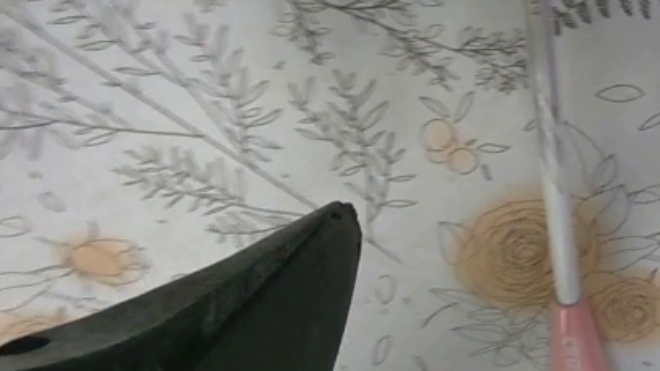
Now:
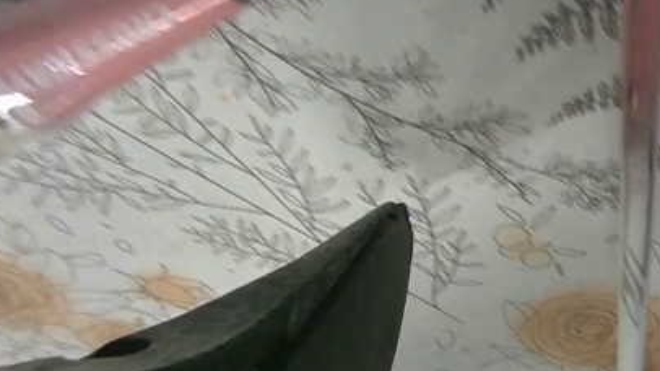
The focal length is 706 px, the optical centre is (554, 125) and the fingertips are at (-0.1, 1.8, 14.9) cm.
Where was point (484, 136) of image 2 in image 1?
[401, 12]
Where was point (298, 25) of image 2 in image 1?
out of view
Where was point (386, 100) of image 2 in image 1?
out of view
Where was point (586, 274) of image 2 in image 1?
[511, 174]
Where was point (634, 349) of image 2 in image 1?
[568, 243]
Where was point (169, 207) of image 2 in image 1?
[102, 140]
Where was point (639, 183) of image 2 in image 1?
[543, 54]
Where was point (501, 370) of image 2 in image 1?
[444, 325]
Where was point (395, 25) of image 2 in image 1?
out of view
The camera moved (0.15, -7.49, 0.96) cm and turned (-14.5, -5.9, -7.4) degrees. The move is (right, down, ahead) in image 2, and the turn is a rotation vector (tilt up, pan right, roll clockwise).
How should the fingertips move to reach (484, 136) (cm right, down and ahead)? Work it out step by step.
Match in image 1: (401, 12)
Lens distortion: small
With the camera's turn undone = (401, 12) rotated by (14.5, 5.9, 7.4) degrees = (496, -195)
Shift in y = -195 - 136 = -331 px
Pixels from centre = -195 - 125 = -320 px
Depth = (focal length × move down - pixels from centre × move ahead) / shift = (706 × (-7.49) - (-320) × 0.96) / (-331) = (-5287.94 - (-307.2)) / (-331) = -4980.74 / (-331) = 15.0 cm
Right of the camera = (x - centre x) × depth / focal length = (484 - 554) × 15.0 / 706 = -1.5 cm
Down from the camera = (y - centre y) × depth / focal length = (136 - 125) × 15.0 / 706 = 0.2 cm
From the fingertips = (right, down, depth) - fingertips = (-1.5, 0.2, 15.0) - (-0.1, 1.8, 14.9) = (-1.4, -1.6, 0.1) cm
Between the fingers? maybe
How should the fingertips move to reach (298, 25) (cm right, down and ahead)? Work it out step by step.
Match in image 1: out of view, so can't triangulate
Depth by eye ≈ 13.2 cm
Right of the camera = (x - centre x) × depth / focal length = (298 - 554) × 13.2 / 706 = -4.8 cm
Down from the camera = (y - centre y) × depth / focal length = (25 - 125) × 13.2 / 706 = -1.9 cm
From the fingertips = (right, down, depth) - fingertips = (-4.8, -1.9, 13.2) - (-0.1, 1.8, 14.9) = (-4.7, -3.7, -1.7) cm
Between the fingers? no
